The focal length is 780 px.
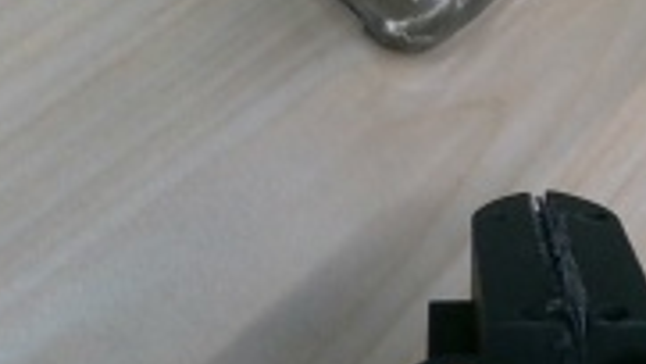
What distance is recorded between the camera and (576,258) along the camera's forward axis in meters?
0.085

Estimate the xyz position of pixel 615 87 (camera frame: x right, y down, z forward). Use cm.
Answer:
(5.8, -1.9, 14.7)

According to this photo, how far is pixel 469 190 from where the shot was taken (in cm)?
14.0

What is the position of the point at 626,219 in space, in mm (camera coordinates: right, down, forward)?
(57, 7, 137)

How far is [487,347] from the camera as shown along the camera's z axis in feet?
0.251

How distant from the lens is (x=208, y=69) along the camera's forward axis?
5.85 inches

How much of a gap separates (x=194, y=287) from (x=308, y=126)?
0.114ft

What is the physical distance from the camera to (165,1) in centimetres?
15.4

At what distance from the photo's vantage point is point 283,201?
0.457 feet

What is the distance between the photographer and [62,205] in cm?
14.0

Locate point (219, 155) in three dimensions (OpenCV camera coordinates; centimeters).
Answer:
(-1.7, -0.5, 14.3)

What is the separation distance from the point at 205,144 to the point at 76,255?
0.028 meters

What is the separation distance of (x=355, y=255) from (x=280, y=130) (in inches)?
1.07

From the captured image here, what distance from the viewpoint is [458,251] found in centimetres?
13.6

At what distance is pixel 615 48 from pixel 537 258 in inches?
3.20

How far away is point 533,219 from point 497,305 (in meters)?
0.020

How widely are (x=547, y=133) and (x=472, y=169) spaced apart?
0.055ft

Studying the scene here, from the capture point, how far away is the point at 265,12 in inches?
6.02
